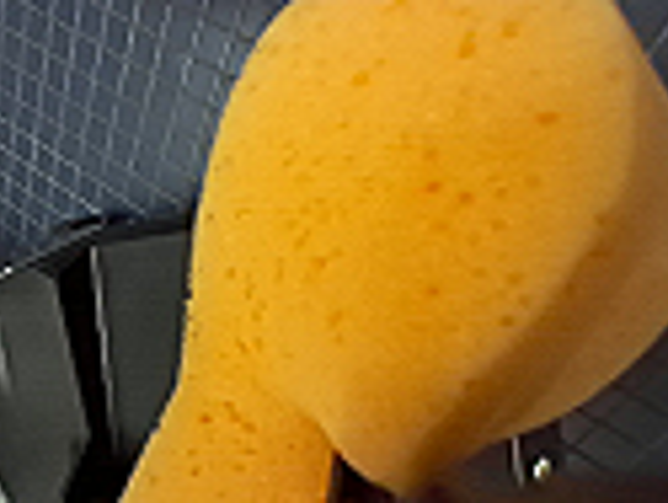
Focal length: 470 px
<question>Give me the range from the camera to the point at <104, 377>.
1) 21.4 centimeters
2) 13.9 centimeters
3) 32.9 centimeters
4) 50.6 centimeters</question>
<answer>4)</answer>
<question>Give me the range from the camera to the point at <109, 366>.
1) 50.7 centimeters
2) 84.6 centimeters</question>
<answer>1)</answer>
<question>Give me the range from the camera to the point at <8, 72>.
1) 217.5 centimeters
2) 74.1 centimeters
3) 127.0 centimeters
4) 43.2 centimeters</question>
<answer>2)</answer>
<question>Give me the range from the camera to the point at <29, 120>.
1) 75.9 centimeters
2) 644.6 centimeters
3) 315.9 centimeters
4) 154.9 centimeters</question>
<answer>1)</answer>
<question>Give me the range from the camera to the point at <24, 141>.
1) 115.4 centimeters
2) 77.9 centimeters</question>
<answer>2)</answer>
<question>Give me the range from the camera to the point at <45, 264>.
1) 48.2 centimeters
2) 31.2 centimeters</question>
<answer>1)</answer>
